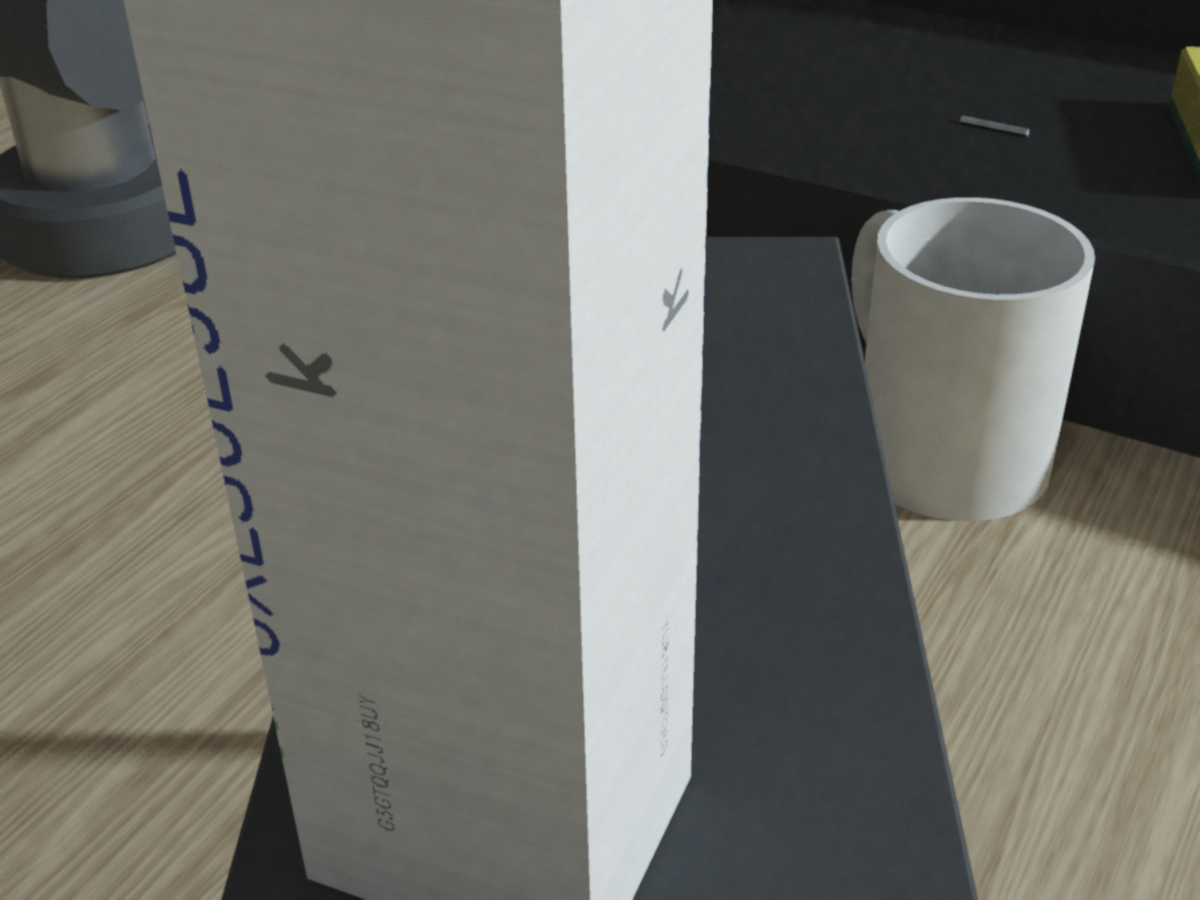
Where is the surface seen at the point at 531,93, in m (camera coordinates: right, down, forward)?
(-0.006, -0.031, 0.128)

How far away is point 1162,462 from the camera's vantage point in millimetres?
552

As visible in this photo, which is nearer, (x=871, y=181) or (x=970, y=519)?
(x=970, y=519)

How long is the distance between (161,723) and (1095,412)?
356mm

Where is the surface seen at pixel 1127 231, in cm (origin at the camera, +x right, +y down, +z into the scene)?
(24.5, -10.2, 69.1)

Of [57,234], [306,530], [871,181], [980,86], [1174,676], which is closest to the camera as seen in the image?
[306,530]

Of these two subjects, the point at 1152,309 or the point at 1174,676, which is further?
the point at 1152,309

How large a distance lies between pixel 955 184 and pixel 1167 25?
22.9 cm

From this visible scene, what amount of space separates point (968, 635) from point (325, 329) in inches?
14.37

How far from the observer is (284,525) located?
0.567 feet

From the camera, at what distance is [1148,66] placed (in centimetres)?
85.0

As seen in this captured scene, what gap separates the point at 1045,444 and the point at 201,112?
16.65 inches

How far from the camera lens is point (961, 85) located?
832mm

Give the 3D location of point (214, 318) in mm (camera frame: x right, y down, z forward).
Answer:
(-41, -14, 158)

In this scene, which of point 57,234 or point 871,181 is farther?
point 871,181

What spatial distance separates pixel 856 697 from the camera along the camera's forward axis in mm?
244

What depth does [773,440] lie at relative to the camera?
0.992ft

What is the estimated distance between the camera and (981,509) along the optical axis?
52.3cm

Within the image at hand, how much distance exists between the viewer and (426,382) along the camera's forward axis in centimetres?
15.1

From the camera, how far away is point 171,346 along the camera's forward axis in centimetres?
62.9

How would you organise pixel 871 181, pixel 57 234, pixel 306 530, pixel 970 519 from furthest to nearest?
pixel 871 181 → pixel 57 234 → pixel 970 519 → pixel 306 530

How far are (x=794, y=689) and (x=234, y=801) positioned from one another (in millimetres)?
237

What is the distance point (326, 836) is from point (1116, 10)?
2.647 feet
